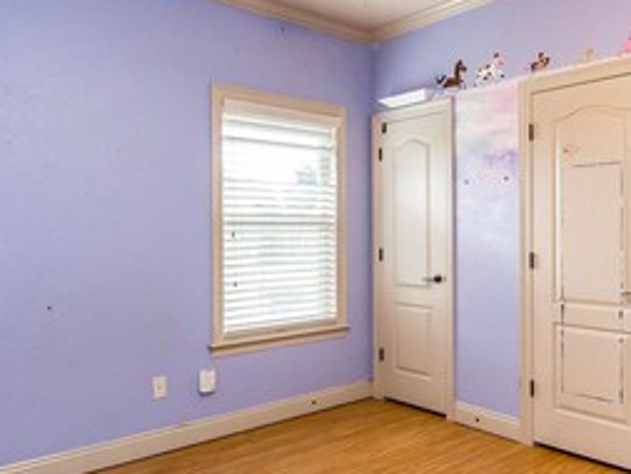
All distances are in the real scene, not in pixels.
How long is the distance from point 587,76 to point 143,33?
8.39 ft

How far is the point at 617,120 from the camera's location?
3.10m

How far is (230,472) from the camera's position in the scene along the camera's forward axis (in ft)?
11.0

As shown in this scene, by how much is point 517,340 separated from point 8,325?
2.82 metres

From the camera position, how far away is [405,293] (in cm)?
443

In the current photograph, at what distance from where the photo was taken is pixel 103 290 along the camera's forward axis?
3.54m

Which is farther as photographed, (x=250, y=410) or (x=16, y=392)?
(x=250, y=410)

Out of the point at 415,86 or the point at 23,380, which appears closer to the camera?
the point at 23,380

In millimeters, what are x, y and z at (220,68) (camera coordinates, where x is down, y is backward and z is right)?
(-1072, -3970, -564)

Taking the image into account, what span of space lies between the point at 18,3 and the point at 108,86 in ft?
1.83

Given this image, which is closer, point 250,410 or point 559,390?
point 559,390

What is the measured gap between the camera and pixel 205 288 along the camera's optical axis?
390cm

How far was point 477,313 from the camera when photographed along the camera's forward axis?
12.8 feet

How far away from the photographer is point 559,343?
3.38 meters

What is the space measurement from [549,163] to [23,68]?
9.49 feet

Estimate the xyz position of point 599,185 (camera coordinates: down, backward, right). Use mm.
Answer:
(-283, -3181, 1590)

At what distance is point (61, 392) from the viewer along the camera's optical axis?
339 centimetres

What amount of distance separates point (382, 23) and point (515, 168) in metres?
1.64

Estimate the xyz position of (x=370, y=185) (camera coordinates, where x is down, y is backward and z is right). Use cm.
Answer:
(-40, -470, 47)

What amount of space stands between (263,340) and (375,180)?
1491 mm

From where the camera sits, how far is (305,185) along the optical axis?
14.4 ft
